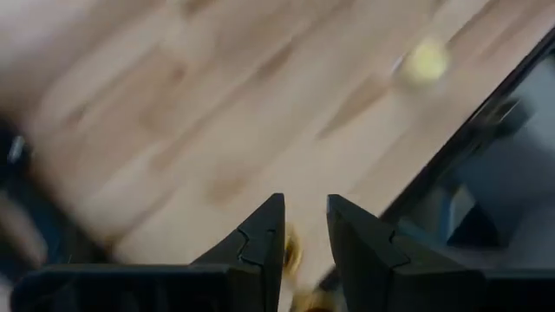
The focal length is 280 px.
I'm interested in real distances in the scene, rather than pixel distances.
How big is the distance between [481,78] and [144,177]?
449mm

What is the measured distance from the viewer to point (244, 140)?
31.5 centimetres

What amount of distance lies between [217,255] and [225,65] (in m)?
0.29

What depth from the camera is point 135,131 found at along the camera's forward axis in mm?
292

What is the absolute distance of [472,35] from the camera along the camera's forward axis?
1.255 feet

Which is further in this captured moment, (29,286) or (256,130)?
(256,130)

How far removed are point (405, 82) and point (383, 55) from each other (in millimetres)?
45

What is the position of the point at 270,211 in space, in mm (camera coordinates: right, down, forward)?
(-3, 16, 85)

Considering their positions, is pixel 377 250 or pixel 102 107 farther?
pixel 102 107

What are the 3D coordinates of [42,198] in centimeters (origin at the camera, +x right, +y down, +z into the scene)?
(-22.3, 3.8, 26.2)

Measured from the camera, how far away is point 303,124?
1.083ft

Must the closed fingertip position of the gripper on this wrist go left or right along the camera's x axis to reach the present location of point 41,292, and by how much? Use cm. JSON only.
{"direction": "left", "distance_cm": 4.1}

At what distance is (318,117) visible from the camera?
13.14 inches

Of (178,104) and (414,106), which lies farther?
(414,106)

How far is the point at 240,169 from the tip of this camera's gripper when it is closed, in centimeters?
21.1

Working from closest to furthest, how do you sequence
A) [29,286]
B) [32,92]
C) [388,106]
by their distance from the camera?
[29,286] → [32,92] → [388,106]

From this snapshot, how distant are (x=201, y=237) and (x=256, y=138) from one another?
124 millimetres

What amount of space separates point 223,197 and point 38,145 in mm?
187

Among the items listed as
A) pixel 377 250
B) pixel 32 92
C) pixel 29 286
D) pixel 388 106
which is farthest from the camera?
pixel 388 106

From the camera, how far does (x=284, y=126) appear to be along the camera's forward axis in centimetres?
32.5

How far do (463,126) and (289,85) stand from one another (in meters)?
0.24

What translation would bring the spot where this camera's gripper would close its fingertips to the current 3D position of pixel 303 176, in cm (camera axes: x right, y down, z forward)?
(1.7, 0.2, 21.8)

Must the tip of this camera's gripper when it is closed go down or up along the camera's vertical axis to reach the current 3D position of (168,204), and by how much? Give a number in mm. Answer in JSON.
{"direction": "down", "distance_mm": 31}

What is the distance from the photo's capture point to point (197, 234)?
0.30 m

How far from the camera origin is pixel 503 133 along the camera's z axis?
32.9 cm

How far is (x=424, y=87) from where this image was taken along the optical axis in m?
0.36

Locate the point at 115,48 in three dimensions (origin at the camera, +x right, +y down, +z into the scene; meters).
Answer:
(-0.171, -0.115, 0.291)
